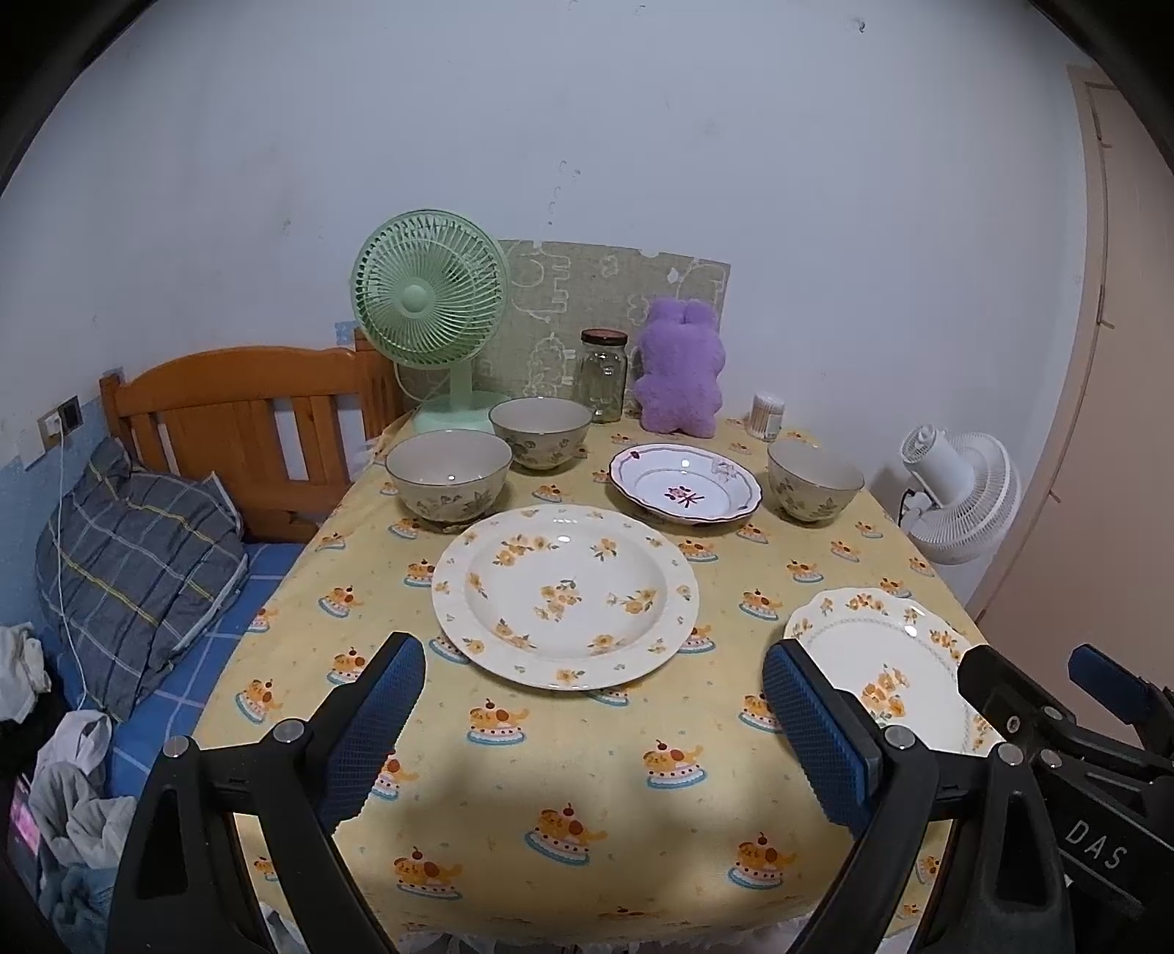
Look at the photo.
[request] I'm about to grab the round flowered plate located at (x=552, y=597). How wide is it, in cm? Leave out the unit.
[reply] 19.9
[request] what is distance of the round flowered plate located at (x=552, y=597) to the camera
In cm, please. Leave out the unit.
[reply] 36.4
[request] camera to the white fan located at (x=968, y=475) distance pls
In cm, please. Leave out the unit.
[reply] 63.8
